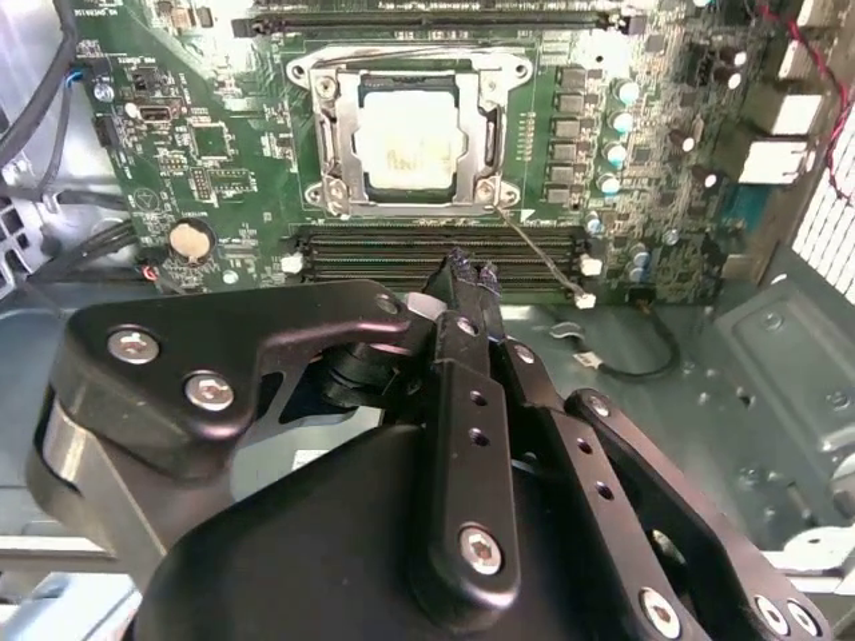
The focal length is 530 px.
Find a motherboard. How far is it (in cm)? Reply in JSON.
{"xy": [315, 140], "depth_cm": 24.0}
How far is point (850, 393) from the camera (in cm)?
17.2
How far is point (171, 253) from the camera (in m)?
0.28
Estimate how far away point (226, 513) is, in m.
0.06
